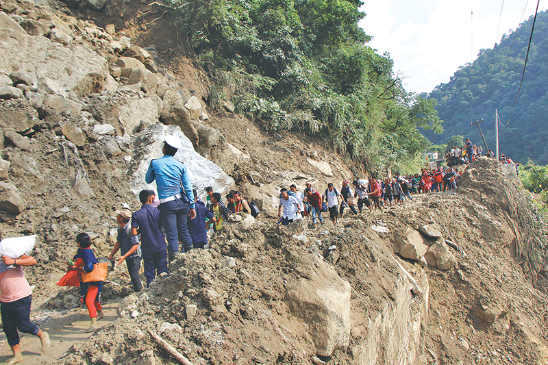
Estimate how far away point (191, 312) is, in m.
2.562
